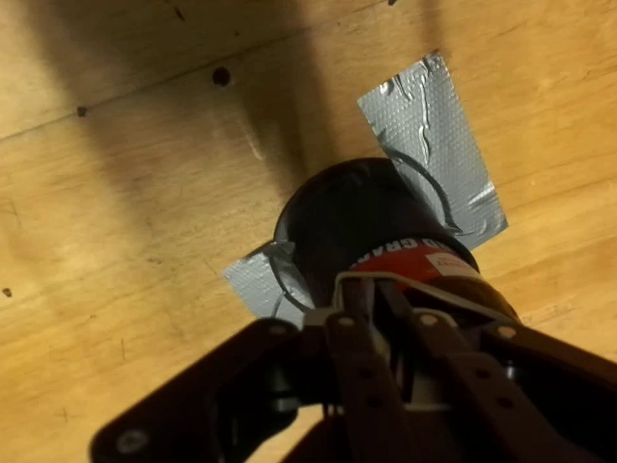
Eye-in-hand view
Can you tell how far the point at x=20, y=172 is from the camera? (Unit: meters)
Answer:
The camera sees the point at x=20, y=172 at a depth of 0.227 m.
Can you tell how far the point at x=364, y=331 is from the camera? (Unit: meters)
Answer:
The camera sees the point at x=364, y=331 at a depth of 0.124 m.
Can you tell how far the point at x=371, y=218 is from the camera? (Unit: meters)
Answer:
The camera sees the point at x=371, y=218 at a depth of 0.232 m.
